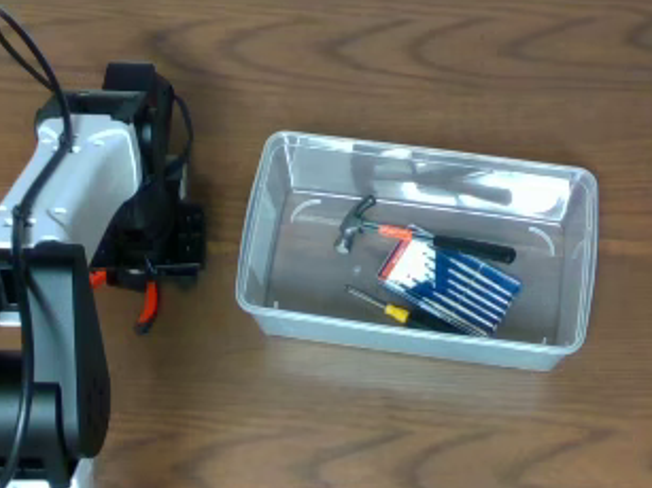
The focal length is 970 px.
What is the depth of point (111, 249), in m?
0.86
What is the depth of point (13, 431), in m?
0.54
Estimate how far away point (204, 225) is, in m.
0.87
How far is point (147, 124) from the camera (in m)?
0.71
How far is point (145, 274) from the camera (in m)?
0.86
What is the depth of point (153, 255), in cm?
84.8
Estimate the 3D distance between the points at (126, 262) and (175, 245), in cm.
4.6
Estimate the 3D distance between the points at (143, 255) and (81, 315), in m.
0.31
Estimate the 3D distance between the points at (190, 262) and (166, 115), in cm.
12.9
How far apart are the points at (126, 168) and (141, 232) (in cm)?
14.6
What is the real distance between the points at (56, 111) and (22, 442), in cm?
26.5
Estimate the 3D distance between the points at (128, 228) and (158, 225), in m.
0.03
